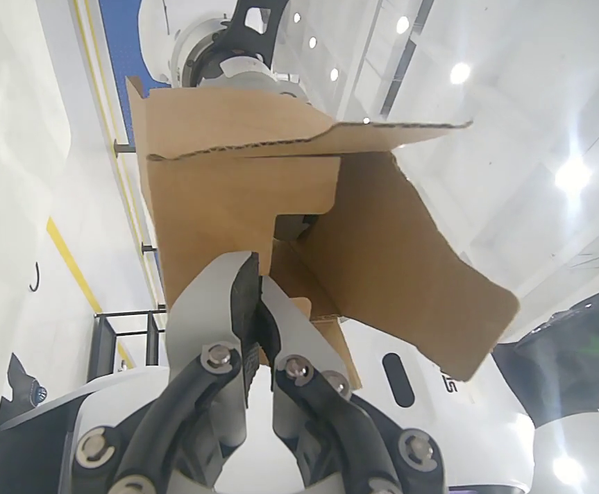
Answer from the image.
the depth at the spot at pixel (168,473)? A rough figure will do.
Around 6 cm.
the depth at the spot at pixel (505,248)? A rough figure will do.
Around 433 cm.
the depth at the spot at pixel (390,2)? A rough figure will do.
Around 480 cm.
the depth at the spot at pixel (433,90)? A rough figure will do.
Around 465 cm.
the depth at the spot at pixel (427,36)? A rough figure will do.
Around 455 cm.
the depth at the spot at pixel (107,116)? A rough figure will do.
Around 288 cm.
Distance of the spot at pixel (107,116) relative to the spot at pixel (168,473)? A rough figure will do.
It comes to 350 cm.
